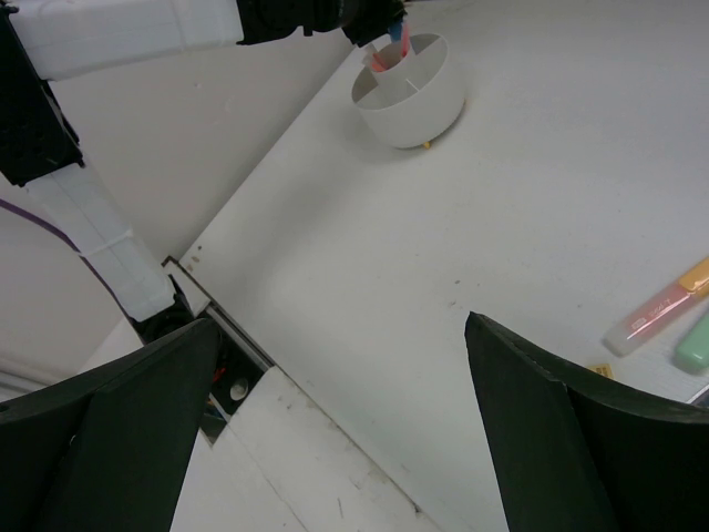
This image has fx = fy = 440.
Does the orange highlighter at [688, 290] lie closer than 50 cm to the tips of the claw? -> yes
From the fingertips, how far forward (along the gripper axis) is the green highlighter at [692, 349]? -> Moving straight along its axis, the tool tip reaches the level of the green highlighter at [692, 349] after 0.086 m.
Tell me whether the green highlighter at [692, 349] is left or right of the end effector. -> The green highlighter at [692, 349] is positioned to the gripper's right.
